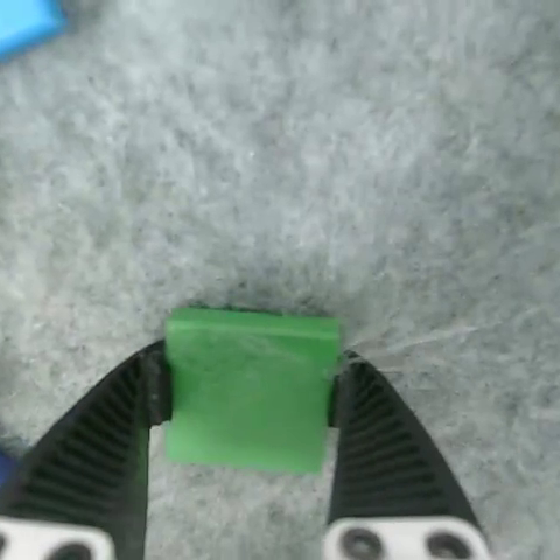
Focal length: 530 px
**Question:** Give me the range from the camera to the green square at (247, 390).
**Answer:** 108 mm

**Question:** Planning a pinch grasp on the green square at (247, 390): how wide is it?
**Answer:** 32 mm

